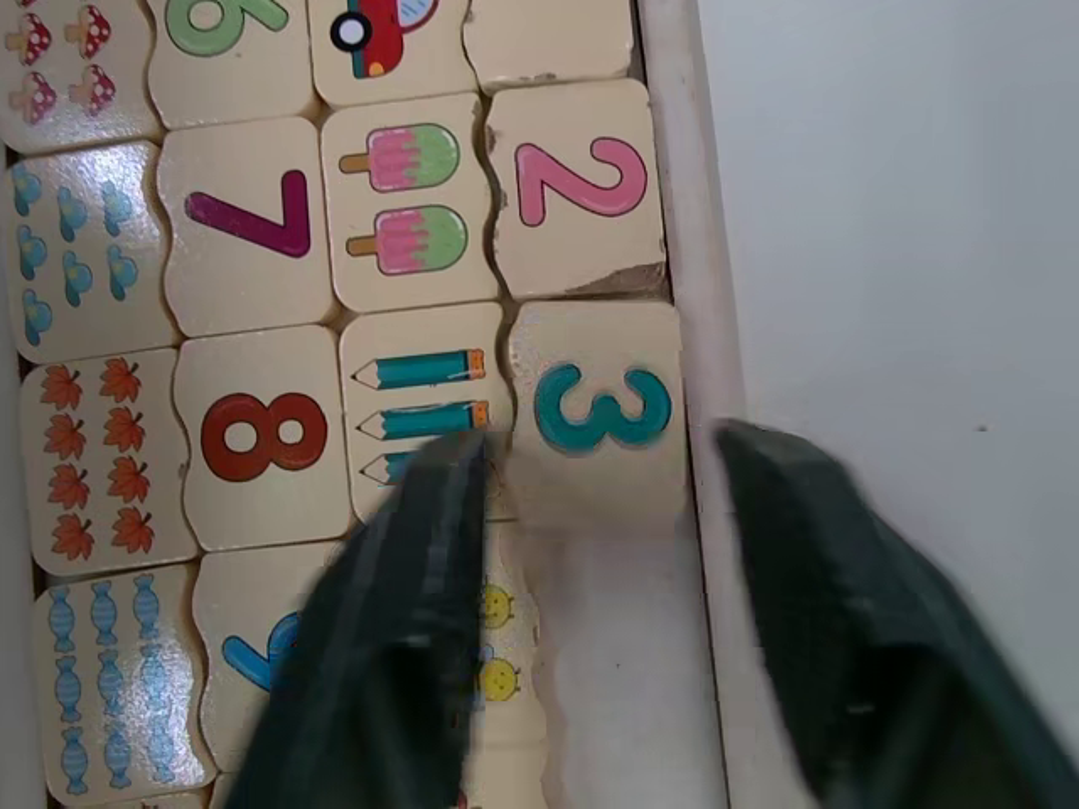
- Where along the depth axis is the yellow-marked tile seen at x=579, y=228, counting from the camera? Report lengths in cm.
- About 11.1 centimeters.
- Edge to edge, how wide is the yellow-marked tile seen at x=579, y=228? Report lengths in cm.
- I'd put it at 2.6 centimeters.
